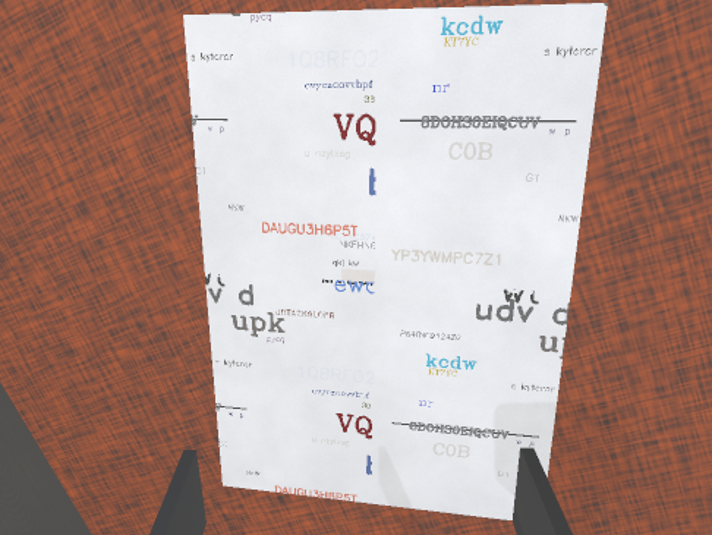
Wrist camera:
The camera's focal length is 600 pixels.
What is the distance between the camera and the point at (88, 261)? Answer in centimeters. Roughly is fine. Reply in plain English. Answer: Relative to the camera, the point at (88, 261) sits at a depth of 37cm.
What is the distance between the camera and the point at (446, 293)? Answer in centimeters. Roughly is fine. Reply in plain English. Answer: Relative to the camera, the point at (446, 293) sits at a depth of 34cm.
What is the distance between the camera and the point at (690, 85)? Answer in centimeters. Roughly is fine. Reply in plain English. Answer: Relative to the camera, the point at (690, 85) sits at a depth of 29cm.
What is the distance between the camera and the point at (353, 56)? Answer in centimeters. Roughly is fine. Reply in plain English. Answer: Relative to the camera, the point at (353, 56) sits at a depth of 31cm.
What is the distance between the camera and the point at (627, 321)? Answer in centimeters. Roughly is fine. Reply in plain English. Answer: Relative to the camera, the point at (627, 321) sits at a depth of 33cm.
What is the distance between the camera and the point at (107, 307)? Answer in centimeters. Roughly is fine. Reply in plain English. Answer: Relative to the camera, the point at (107, 307) sits at a depth of 38cm.
